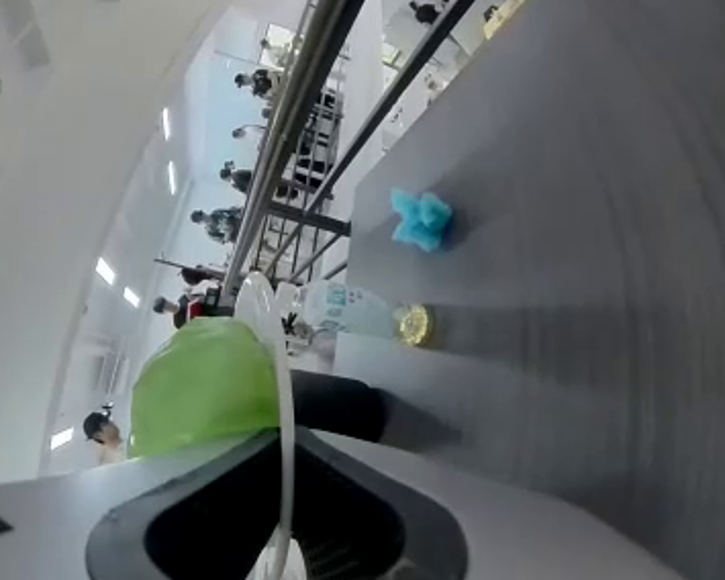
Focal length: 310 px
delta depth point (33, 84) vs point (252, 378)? 1.408 m
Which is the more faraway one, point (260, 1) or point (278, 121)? point (260, 1)
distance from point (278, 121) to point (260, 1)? 4.788 m
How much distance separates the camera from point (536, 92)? 0.335 m
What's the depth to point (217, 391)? 0.099 m
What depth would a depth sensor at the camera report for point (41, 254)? 1.709 m
